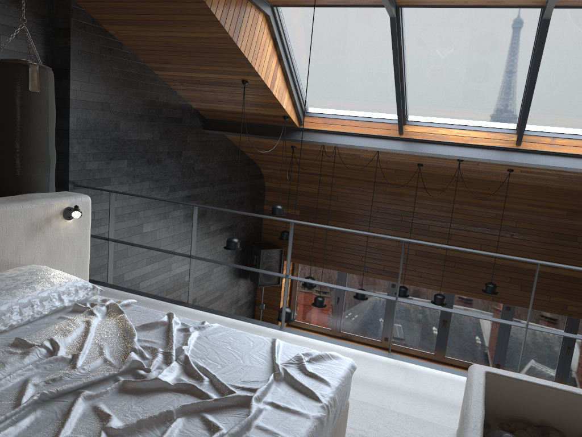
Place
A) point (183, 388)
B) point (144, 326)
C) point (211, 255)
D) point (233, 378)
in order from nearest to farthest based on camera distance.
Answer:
1. point (183, 388)
2. point (233, 378)
3. point (144, 326)
4. point (211, 255)

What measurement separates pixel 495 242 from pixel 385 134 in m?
3.03

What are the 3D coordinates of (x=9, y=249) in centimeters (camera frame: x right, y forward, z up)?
(-157, 282, -18)

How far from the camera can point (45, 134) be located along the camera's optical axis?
12.3ft

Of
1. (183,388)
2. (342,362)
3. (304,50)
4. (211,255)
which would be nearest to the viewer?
(183,388)

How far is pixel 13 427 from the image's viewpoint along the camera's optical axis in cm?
162

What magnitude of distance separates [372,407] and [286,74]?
4.11 metres

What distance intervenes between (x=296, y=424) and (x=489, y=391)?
3.88 ft

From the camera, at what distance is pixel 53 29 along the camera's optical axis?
4.70 metres

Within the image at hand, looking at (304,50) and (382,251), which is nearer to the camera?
(304,50)

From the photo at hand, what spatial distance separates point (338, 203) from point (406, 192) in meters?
1.23

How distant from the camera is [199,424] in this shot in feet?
5.76

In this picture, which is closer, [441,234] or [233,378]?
[233,378]

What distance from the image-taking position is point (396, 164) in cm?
707

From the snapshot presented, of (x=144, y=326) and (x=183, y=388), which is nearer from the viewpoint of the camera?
(x=183, y=388)

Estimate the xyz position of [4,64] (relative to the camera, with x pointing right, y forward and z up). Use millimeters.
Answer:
(-2007, 3534, 1071)

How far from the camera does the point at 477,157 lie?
5711mm

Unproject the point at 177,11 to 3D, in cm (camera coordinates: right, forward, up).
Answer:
(-99, 440, 179)

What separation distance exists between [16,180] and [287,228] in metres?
5.85

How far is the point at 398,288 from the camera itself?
3.89 m

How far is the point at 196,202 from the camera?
7.11 metres

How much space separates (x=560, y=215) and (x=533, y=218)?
14.1 inches

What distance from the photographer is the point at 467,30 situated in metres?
4.85
